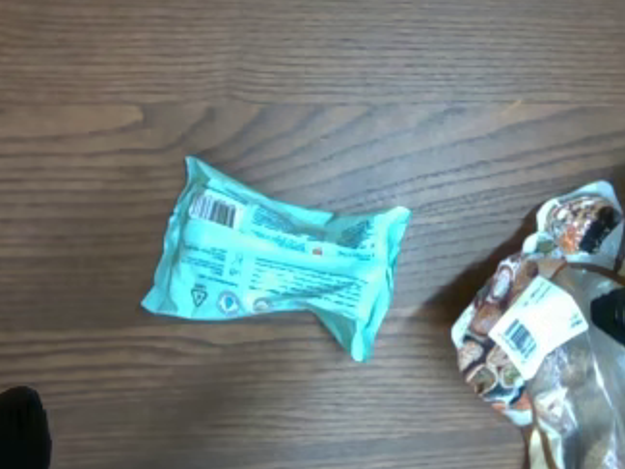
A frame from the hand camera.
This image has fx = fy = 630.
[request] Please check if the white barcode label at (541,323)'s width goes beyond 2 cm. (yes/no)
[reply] yes
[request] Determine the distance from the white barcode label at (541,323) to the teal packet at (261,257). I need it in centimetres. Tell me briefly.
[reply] Around 16.3 cm.
